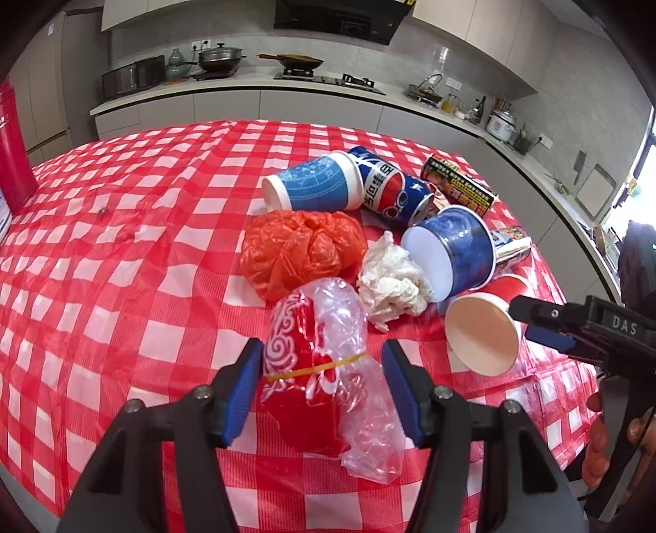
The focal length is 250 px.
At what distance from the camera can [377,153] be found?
40.5 cm

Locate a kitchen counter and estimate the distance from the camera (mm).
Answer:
(247, 80), 1089 mm

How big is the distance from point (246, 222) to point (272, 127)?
30.5 centimetres

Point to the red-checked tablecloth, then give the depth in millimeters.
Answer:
(123, 267), 178 millimeters

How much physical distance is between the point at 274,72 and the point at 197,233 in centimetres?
183.0

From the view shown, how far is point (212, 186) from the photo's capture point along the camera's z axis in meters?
0.271

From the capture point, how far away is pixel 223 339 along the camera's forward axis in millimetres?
161

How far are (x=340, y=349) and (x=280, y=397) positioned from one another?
1.27 inches

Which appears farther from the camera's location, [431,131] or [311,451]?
[431,131]

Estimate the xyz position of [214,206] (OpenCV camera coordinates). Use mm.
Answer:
(-115, -78, 247)

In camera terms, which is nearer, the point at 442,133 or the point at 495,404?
the point at 495,404

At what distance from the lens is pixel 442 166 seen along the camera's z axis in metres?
0.327

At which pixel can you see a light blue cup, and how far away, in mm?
(312,185), 209 mm

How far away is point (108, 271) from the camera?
0.566 feet

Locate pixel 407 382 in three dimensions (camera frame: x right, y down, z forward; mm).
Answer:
(32, 38, 82)

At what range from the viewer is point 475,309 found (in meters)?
0.158

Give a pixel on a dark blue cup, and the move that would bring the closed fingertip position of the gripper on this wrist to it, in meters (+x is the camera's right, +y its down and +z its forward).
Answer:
(455,250), offset (0.099, -0.056, 0.033)

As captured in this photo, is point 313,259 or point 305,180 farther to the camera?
point 305,180

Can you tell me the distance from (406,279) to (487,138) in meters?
1.964

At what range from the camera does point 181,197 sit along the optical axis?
240 mm

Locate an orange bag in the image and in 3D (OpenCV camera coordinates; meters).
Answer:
(299,250), at (-0.014, -0.020, 0.175)

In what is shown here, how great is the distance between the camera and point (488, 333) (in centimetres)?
15.4

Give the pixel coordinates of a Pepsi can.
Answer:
[390, 189]
